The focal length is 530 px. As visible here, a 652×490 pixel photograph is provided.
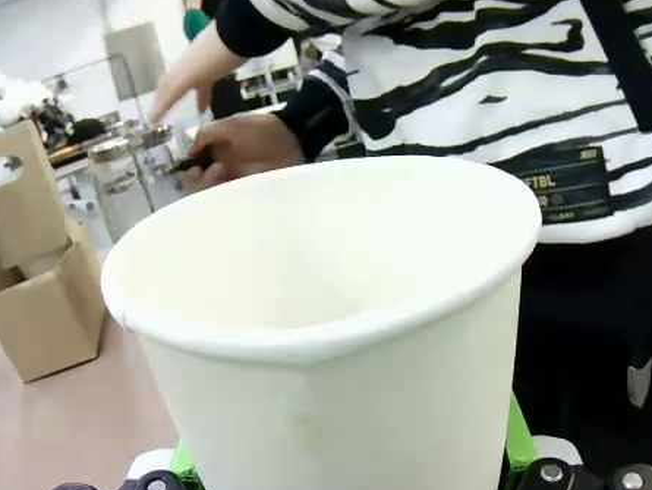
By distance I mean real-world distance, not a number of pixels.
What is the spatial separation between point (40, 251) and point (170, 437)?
0.28m

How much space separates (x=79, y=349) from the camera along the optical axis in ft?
1.48

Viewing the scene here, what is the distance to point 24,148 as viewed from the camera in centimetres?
46.5

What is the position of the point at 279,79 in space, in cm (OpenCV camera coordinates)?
(-47.9, -169.6, 530.7)

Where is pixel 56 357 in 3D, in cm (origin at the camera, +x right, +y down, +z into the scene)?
(-25.0, 10.2, 44.4)

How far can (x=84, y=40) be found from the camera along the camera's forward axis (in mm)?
5504

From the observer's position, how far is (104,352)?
46.6 cm

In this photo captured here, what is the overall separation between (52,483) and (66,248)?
274 mm

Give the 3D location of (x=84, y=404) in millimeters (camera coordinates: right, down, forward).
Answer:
(-197, 129, 392)

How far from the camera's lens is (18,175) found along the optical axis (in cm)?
46.9

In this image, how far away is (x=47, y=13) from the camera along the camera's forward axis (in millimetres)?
5248

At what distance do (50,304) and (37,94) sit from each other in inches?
75.36

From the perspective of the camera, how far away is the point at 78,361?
452 mm

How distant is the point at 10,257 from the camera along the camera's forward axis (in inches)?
19.20

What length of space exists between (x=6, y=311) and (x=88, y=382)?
3.89 inches

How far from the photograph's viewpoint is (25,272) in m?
0.51

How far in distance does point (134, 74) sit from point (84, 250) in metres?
6.06
